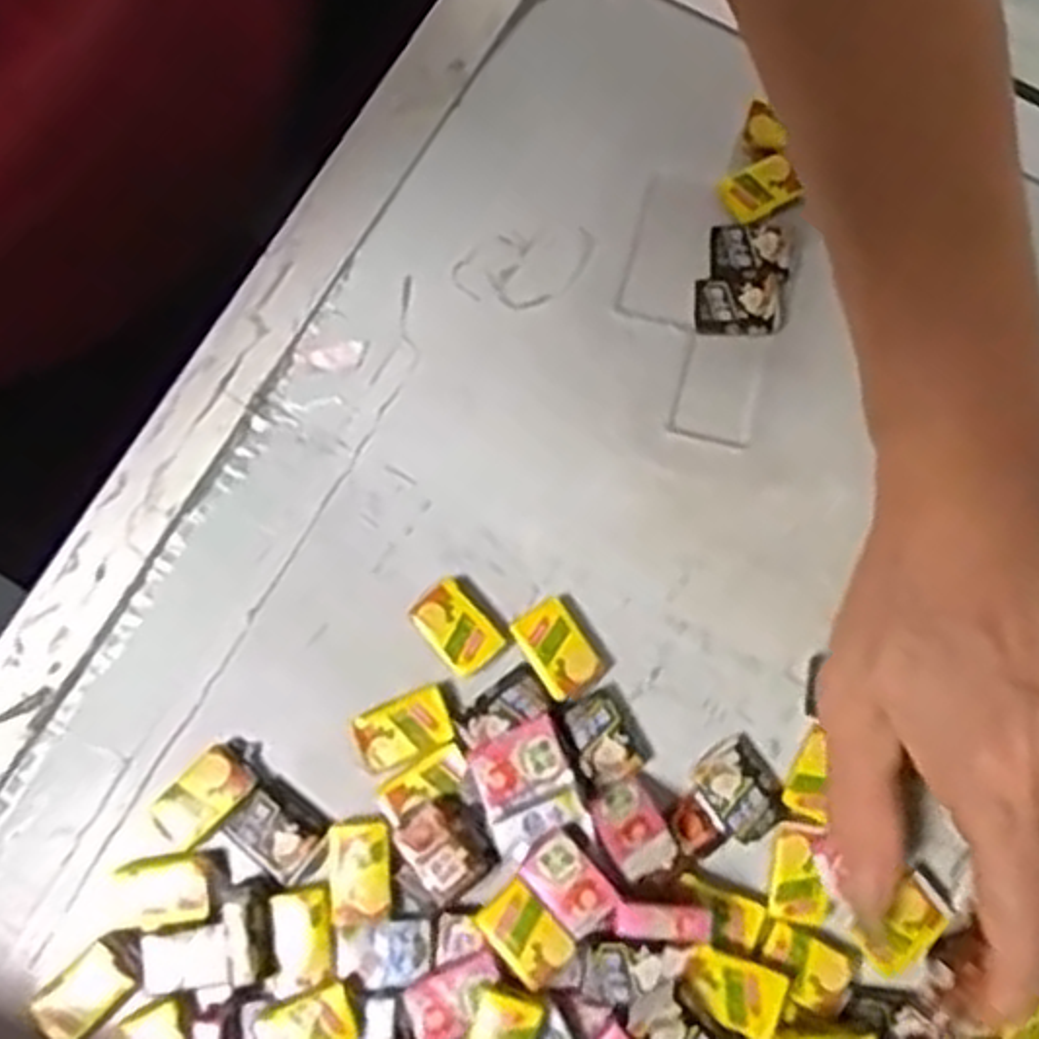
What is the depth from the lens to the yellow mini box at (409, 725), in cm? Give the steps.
Edges: (357, 752), (451, 710)
Physical size parallel to the image plane ~ 2.9 cm
Apparent size = sqrt((451 - 357)**2 + (752 - 710)**2) = 103 px
Focal length ~ 1240 px
Depth = focal length * physical size / apparent size = 1240 * 2.9 / 103 = 34.9 cm
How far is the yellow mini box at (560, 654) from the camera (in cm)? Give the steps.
Edges: (534, 605), (588, 689)
Physical size parallel to the image plane ~ 2.9 cm
Apparent size = sqrt((588 - 534)**2 + (689 - 605)**2) = 100 px
Depth = focal length * physical size / apparent size = 1240 * 2.9 / 100 = 36.0 cm
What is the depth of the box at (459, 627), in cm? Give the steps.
Edges: (429, 588), (489, 663)
Physical size parallel to the image plane ~ 2.8 cm
Apparent size = sqrt((489 - 429)**2 + (663 - 588)**2) = 96 px
Depth = focal length * physical size / apparent size = 1240 * 2.8 / 96 = 36.2 cm
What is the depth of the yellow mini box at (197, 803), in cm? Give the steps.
Edges: (242, 753), (161, 835)
Physical size parallel to the image plane ~ 3.2 cm
Apparent size = sqrt((242 - 161)**2 + (835 - 753)**2) = 115 px
Depth = focal length * physical size / apparent size = 1240 * 3.2 / 115 = 34.5 cm
